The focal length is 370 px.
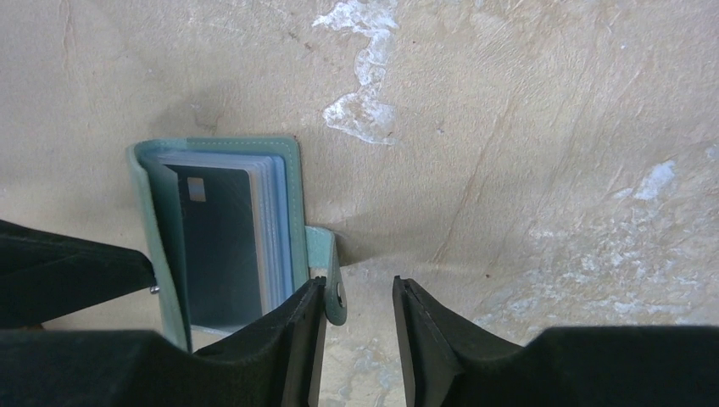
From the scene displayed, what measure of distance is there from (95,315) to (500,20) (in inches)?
11.19

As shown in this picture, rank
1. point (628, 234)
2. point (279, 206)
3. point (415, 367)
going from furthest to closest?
point (279, 206), point (628, 234), point (415, 367)

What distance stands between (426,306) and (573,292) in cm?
8.0

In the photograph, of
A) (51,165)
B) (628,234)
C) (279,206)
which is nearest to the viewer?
(628,234)

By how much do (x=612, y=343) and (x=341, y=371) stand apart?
0.186 meters

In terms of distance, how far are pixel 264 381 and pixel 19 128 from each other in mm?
237

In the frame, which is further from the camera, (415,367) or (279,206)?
(279,206)

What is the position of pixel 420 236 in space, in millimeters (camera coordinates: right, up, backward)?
(24, -13, -164)

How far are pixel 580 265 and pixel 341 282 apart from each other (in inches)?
4.13

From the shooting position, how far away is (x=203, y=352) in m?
0.076

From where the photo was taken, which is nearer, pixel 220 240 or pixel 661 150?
pixel 661 150

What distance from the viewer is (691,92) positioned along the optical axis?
0.124 m

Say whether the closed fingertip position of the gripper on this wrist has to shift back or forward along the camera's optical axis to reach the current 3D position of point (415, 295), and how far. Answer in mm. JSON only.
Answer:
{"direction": "back", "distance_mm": 20}

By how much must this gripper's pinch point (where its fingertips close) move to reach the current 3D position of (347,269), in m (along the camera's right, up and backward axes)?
(-0.007, 0.006, -0.032)

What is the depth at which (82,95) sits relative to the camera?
18.8 centimetres

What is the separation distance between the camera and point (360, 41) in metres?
0.147

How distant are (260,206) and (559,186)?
0.128 metres

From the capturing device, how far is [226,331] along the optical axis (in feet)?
0.648

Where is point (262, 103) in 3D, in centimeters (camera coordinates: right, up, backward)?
(-4.6, 4.7, -16.5)

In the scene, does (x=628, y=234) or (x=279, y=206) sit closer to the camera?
(x=628, y=234)

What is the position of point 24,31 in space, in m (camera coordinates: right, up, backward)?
(-0.174, 0.089, -0.186)

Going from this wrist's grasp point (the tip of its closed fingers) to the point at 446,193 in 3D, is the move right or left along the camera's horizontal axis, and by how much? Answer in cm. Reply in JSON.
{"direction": "right", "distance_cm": 3.6}

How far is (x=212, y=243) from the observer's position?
0.181 meters

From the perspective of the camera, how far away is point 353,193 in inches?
6.54

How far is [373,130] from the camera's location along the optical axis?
6.13 inches

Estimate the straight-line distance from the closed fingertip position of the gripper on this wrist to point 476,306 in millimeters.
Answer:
57

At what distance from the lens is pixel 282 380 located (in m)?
0.080
